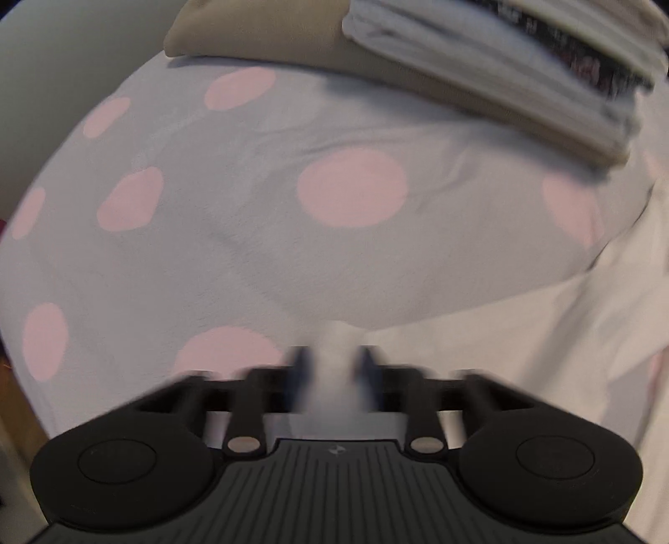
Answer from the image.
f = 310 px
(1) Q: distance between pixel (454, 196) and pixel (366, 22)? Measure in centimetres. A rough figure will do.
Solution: Roughly 15 centimetres.
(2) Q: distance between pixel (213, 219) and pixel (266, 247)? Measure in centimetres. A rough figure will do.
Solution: Roughly 5 centimetres.
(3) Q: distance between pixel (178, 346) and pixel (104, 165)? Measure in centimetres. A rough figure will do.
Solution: Roughly 21 centimetres.
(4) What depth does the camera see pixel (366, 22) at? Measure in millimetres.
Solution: Approximately 169 millimetres.
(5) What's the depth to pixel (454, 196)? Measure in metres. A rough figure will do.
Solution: Around 0.22 metres.
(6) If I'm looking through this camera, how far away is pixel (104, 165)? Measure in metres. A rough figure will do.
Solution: Close to 0.23 metres.
